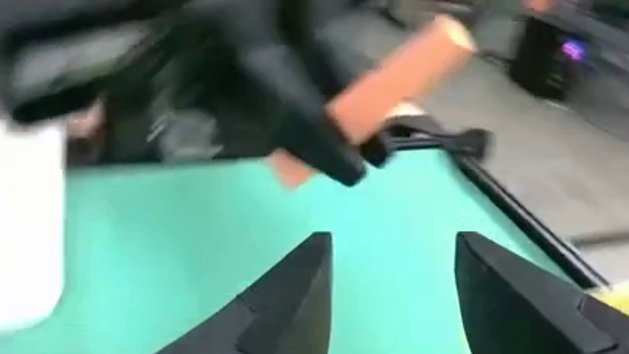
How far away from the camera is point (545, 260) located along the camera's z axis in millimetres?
467

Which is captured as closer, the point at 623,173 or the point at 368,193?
the point at 368,193

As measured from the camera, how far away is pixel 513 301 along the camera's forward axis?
76 millimetres

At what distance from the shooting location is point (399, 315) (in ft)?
1.287

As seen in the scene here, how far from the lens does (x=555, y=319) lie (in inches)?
2.61

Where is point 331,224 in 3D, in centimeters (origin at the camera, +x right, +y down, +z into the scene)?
(1.7, 4.5, 48.4)

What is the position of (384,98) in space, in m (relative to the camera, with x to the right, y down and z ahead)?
(0.023, -0.025, 0.163)

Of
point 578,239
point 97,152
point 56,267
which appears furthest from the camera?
point 578,239

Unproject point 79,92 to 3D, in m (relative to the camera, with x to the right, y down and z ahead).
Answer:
(-0.075, -0.027, 0.169)

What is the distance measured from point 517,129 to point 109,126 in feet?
8.857

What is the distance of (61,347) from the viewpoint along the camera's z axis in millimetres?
342

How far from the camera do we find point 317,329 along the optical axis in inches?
3.27

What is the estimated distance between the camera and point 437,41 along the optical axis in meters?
0.145

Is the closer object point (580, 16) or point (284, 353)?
point (284, 353)

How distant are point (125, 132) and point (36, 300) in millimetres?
196

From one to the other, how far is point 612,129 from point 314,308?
3459 mm

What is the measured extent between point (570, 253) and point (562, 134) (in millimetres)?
2678

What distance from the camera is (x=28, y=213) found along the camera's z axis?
43.1 centimetres

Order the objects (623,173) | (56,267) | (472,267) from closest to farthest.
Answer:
(472,267) → (56,267) → (623,173)

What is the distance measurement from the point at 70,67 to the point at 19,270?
11.09 inches

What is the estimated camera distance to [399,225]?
49.2cm

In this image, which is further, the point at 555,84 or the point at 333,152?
the point at 555,84

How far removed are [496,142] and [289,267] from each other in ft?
9.047
